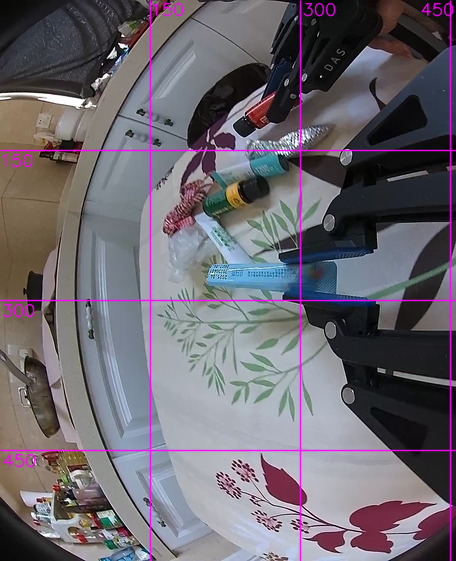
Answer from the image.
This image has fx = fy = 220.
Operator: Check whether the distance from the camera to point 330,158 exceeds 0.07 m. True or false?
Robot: True.
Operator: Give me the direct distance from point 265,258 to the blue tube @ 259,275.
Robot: 0.051 m.
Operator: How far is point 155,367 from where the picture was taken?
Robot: 0.328 m.
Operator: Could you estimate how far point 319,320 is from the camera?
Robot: 0.088 m.
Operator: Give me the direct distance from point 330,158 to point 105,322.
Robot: 0.640 m.
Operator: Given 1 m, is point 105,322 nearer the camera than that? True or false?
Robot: True.
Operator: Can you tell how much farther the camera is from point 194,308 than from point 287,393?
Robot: 0.095 m.
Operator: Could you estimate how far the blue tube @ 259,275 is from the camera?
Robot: 0.133 m.
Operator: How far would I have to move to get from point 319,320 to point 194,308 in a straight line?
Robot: 0.184 m.
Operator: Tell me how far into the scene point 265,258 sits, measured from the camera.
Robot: 0.181 m.
